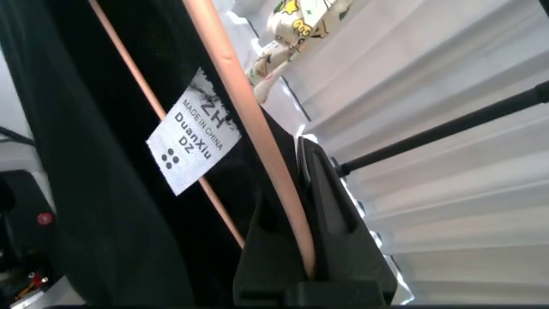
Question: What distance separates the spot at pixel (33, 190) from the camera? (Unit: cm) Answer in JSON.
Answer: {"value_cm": 67.5}

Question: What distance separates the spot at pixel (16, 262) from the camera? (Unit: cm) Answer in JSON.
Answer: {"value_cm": 64.3}

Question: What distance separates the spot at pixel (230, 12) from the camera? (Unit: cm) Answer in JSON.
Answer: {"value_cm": 148.2}

